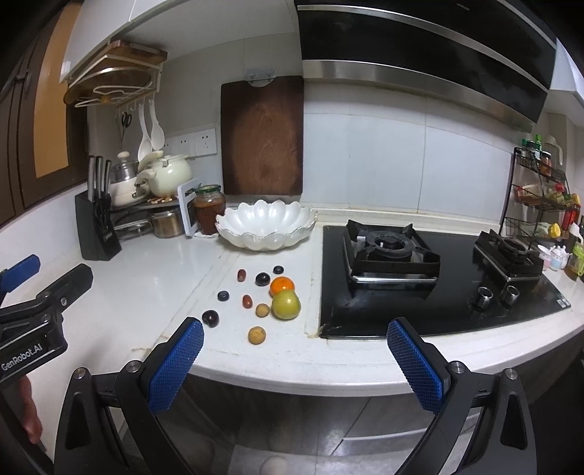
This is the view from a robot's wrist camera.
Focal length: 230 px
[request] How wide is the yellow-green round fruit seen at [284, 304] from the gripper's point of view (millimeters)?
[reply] 45 millimeters
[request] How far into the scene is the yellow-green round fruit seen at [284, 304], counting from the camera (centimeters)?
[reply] 34 centimeters
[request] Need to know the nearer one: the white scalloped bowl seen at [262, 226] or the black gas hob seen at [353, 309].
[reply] the black gas hob
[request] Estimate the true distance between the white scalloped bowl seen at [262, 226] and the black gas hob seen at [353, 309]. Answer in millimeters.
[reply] 421 millimeters
